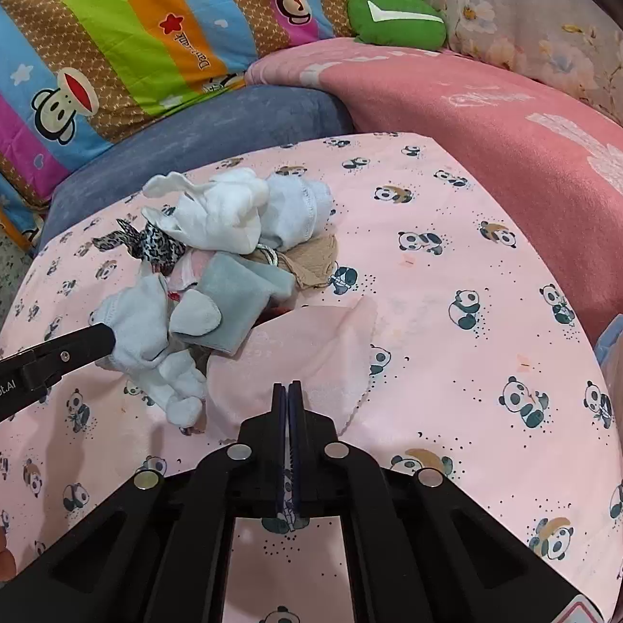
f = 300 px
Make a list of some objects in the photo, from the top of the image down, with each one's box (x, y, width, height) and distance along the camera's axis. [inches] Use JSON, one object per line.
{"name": "blue cushion", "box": [39, 85, 315, 163], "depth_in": 19.3}
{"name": "leopard print fabric", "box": [92, 219, 94, 57], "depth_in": 7.5}
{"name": "beige cloth", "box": [246, 234, 91, 56], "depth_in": 8.1}
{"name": "grey-green folded cloth", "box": [173, 252, 122, 103], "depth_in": 6.5}
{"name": "pink cloth", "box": [206, 297, 170, 142], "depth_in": 5.6}

